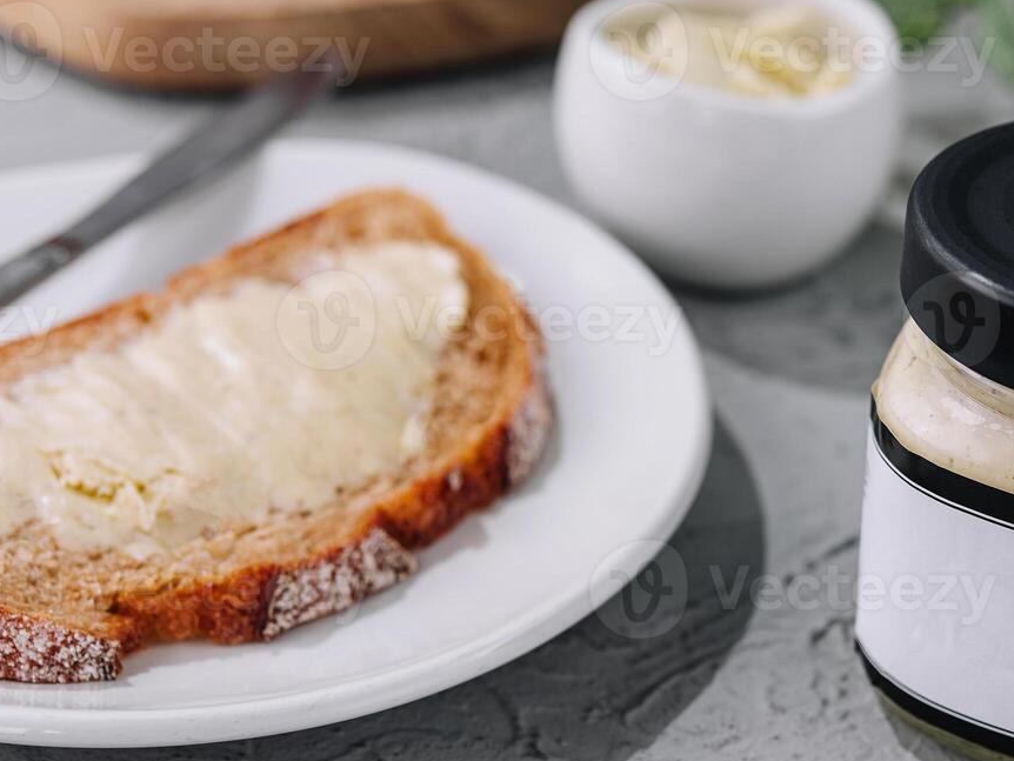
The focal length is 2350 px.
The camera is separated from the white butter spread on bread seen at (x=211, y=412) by 383 mm.
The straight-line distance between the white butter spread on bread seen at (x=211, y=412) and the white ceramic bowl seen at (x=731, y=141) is 126 mm.
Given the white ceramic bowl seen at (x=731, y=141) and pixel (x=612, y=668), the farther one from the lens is the white ceramic bowl seen at (x=731, y=141).
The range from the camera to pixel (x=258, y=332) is 403 mm.
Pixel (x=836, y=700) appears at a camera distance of 376 mm.
